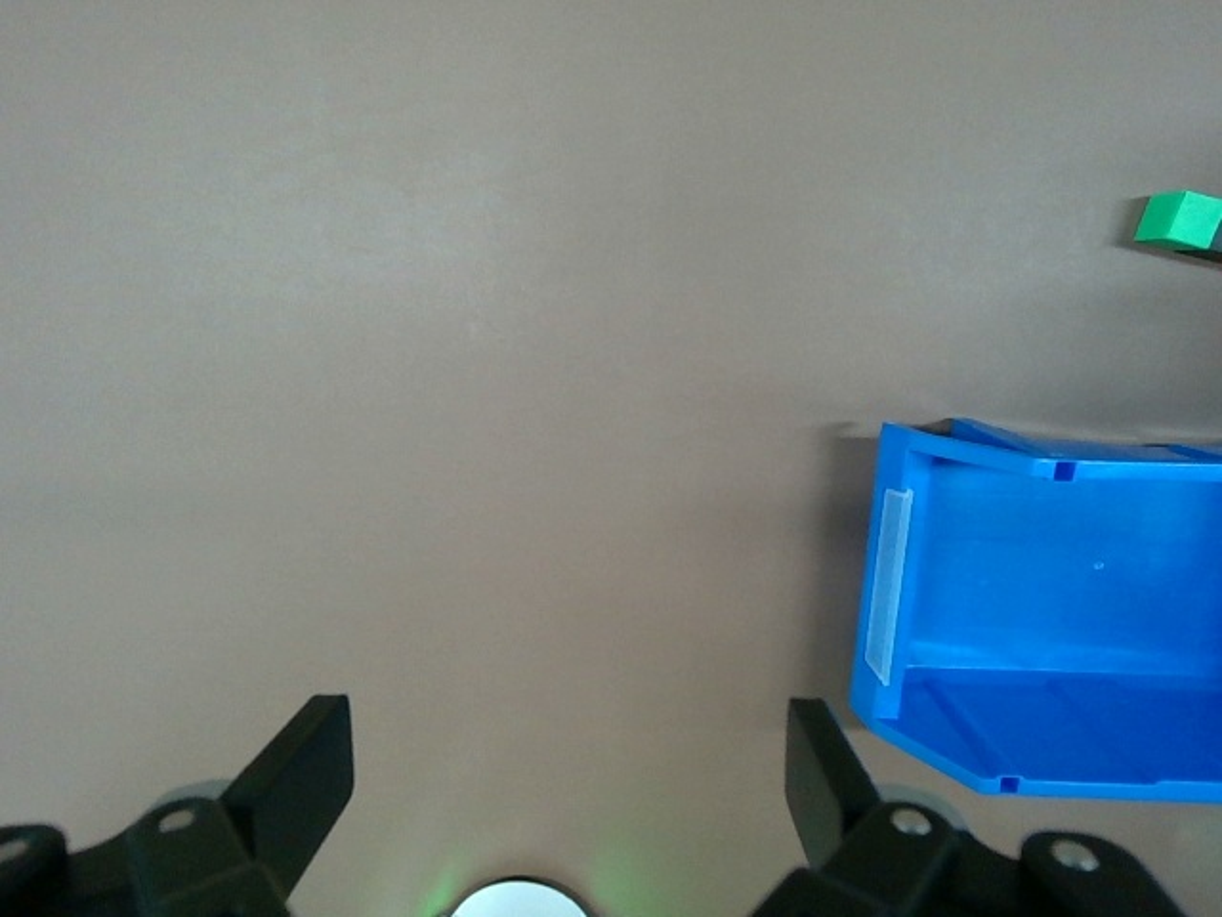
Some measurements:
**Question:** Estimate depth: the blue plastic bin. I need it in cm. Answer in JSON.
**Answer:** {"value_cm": 63}

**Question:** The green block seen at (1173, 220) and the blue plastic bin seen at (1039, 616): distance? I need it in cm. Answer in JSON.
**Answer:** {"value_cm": 32}

